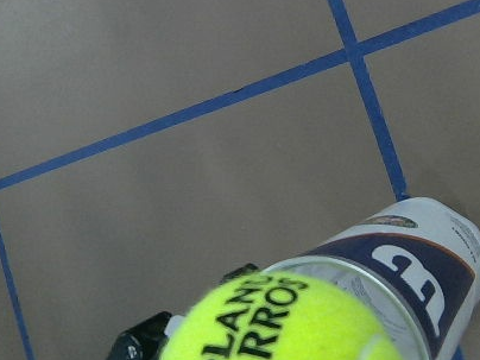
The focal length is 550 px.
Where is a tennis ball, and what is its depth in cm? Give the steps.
Location: (280, 332)
Opposite edges: (175, 332), (384, 332)
Span in pixels = 384 - 175 = 209 px
True span ≈ 5.5 cm
Depth = focal length × true span / span in pixels = 550 × 5.5 / 209 = 14.5 cm
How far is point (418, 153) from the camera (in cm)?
37.0
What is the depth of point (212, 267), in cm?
44.6
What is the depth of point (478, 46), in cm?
35.1
